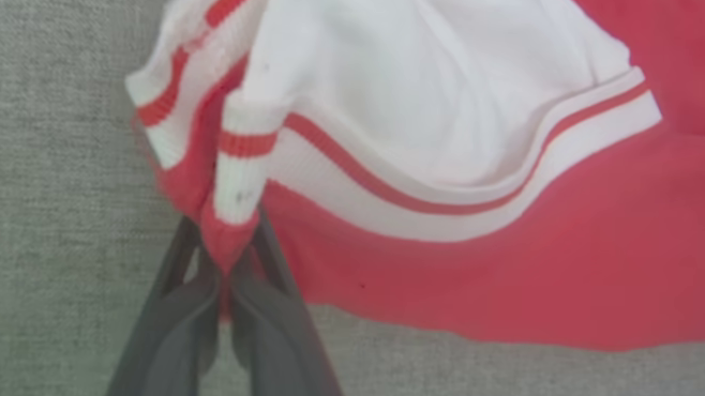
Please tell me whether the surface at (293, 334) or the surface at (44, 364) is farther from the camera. surface at (44, 364)
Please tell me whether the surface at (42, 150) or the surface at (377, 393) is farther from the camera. surface at (377, 393)
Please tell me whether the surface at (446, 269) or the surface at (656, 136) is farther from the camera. surface at (656, 136)
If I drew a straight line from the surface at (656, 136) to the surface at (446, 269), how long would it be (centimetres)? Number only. 9.9
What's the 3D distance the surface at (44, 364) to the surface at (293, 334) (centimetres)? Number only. 7.5
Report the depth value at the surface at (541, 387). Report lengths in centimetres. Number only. 18.2
